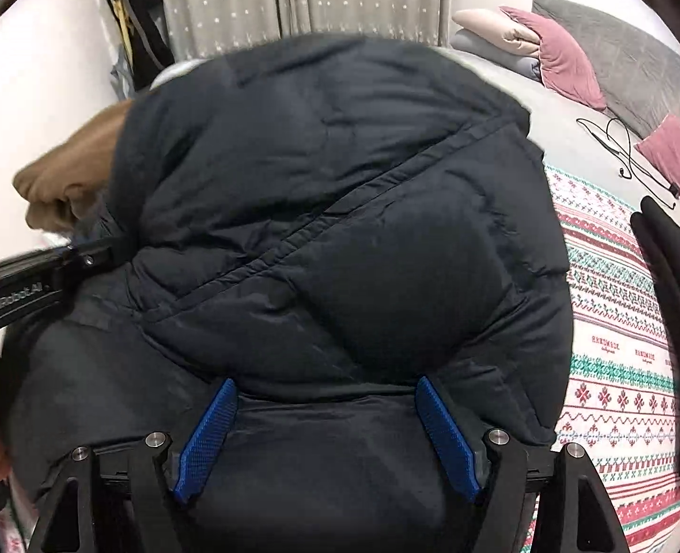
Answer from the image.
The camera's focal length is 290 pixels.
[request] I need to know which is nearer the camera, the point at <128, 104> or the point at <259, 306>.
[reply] The point at <259, 306> is closer.
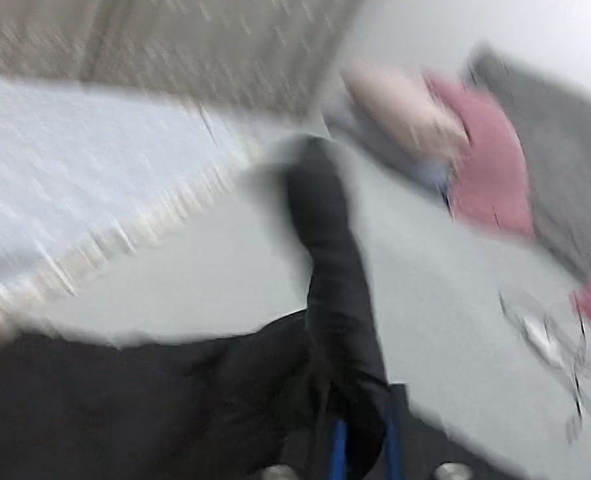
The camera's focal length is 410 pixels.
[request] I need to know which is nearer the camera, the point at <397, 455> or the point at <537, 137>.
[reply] The point at <397, 455> is closer.
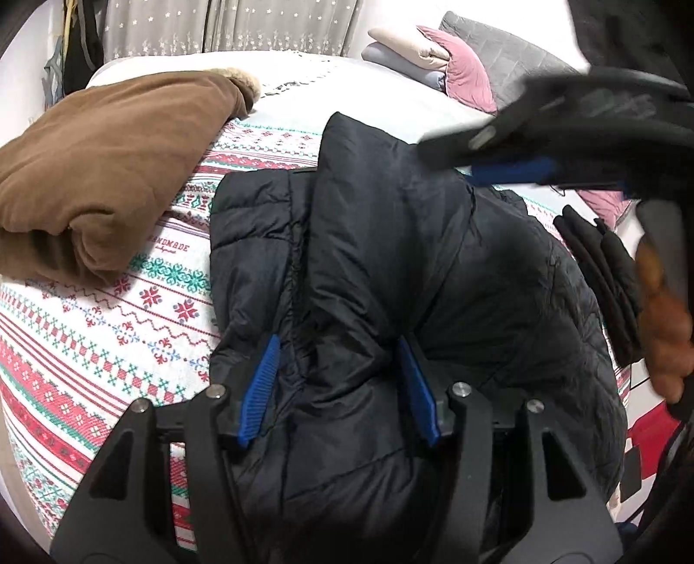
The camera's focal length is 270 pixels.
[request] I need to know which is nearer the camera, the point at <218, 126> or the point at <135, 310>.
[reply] The point at <135, 310> is closer.
